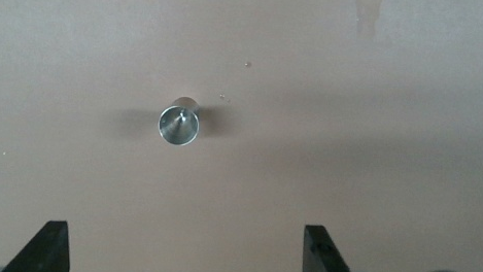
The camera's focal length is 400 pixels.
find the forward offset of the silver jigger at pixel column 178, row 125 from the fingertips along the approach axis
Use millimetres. 349
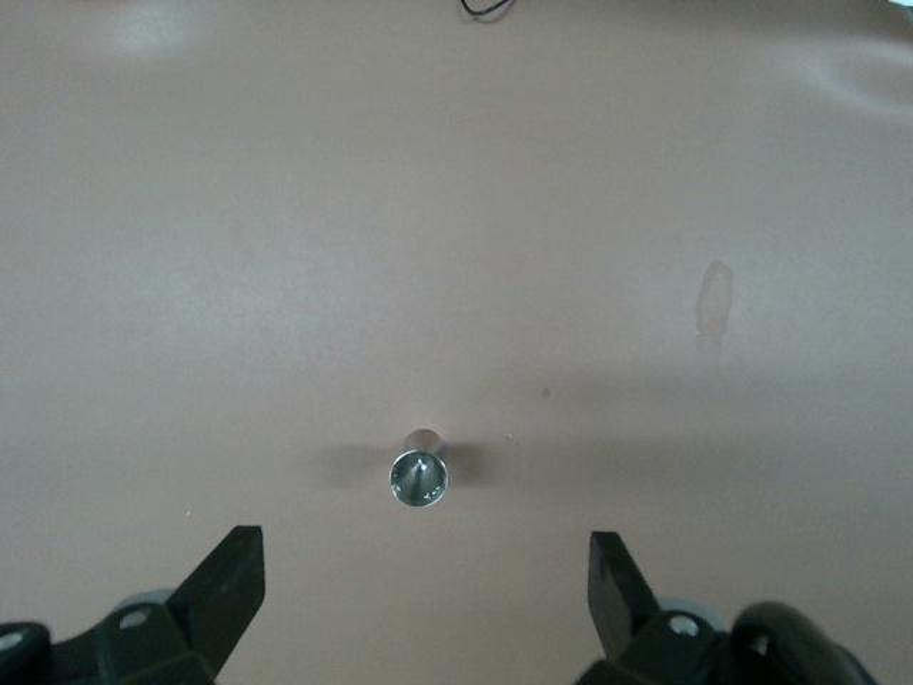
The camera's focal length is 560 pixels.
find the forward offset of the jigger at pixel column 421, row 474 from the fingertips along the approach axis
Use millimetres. 301
